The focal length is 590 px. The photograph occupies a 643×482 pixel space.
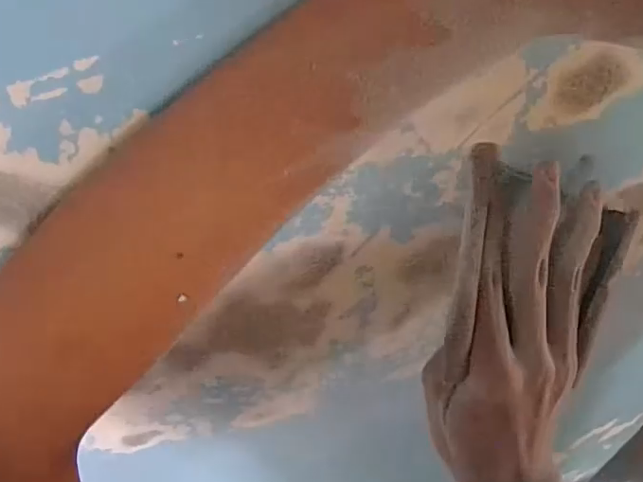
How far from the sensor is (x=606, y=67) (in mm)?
214

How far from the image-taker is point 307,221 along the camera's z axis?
0.245 m

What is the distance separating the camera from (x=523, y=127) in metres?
0.230

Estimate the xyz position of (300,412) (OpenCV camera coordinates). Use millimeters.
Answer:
(-17, 114, 380)

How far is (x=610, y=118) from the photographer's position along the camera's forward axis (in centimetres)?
23.9

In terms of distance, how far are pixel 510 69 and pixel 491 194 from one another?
0.054 m

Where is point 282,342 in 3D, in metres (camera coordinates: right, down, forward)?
(-0.022, 0.054, 0.309)

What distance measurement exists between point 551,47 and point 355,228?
0.112m

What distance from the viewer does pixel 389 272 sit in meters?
0.287

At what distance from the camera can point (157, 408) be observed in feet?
1.072

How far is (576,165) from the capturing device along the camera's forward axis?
0.260 meters

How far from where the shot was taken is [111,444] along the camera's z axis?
13.94 inches

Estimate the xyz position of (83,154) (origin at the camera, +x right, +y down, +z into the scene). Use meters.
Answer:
(-0.082, -0.028, 0.186)

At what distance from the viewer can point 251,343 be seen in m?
0.300
